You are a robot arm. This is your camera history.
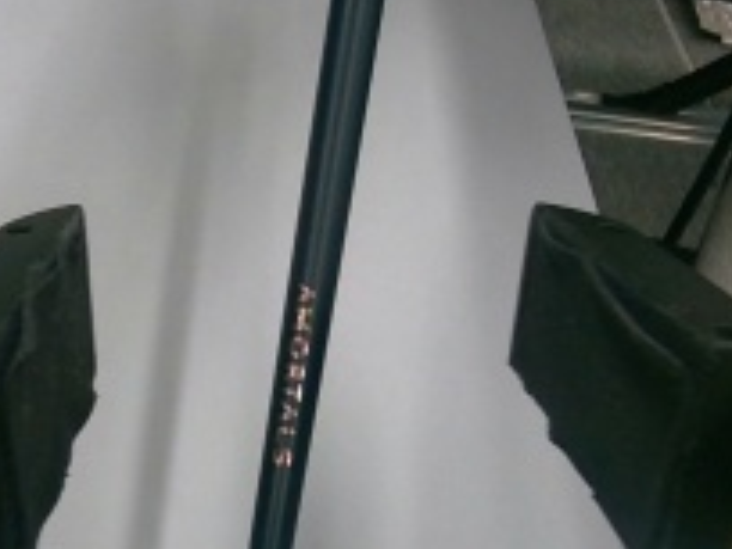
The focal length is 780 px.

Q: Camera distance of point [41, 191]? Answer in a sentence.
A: Point [41, 191] sits about 0.211 m away.
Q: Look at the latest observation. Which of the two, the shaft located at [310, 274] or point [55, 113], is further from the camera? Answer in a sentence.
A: It's point [55, 113].
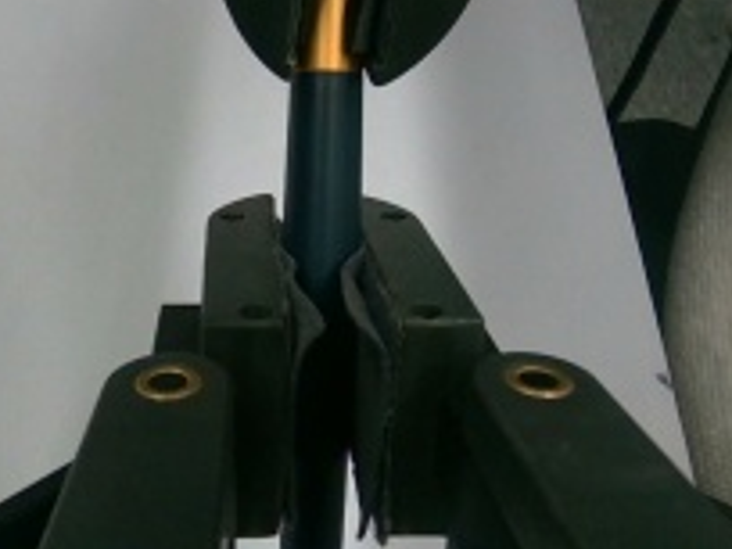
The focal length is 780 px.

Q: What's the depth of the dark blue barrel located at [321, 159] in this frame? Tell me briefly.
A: Roughly 0.083 m.
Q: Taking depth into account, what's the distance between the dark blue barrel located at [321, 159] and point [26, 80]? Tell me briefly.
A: Approximately 0.147 m.
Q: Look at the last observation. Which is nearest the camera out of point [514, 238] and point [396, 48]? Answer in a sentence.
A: Point [396, 48] is nearer.
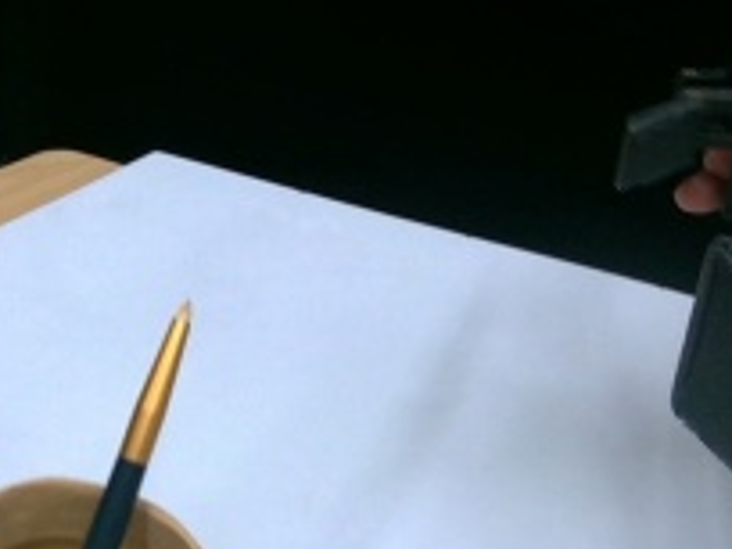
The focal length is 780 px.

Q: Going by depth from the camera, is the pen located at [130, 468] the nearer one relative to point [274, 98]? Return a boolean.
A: true
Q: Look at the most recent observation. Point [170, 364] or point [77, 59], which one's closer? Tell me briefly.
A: Should be point [170, 364].
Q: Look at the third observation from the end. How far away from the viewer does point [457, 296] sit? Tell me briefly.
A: Depth: 0.212 m.
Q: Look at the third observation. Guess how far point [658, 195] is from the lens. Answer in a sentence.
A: I'd say 0.729 m.
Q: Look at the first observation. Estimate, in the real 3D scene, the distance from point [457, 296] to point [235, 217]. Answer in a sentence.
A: I'd say 0.065 m.
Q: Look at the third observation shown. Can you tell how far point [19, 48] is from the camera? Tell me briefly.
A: 1.075 m.
